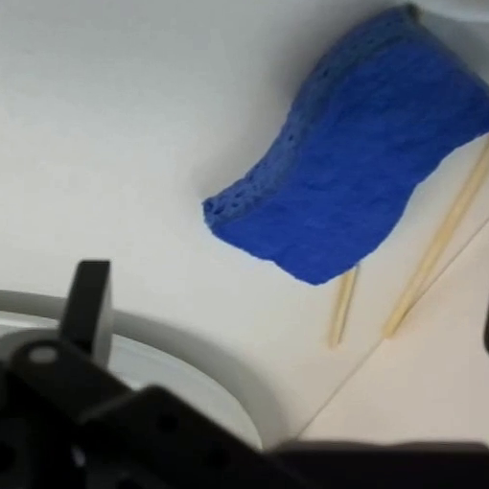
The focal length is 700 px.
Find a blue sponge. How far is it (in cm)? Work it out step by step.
Position in the image: (394, 104)
Edge pixels: (240, 248), (455, 56)
Size in pixels = sqrt((455 - 240)^2 + (248 - 56)^2) = 288 px
Actual size: about 11.1 cm
Depth = focal length * actual size / size in pixels = 700 * 11.1 / 288 = 27.0 cm
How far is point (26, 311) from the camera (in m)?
0.33
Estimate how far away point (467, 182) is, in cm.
32.4
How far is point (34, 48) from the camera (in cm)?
23.9
